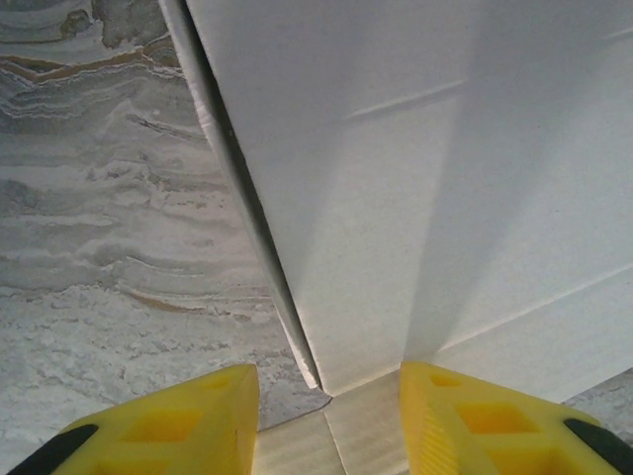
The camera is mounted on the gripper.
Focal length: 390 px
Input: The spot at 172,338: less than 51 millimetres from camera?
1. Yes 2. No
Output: 2
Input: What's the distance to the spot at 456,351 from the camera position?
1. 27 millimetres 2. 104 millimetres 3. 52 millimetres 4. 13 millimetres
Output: 2
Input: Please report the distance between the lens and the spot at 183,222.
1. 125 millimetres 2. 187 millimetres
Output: 1
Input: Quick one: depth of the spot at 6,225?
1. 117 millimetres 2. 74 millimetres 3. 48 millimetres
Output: 1
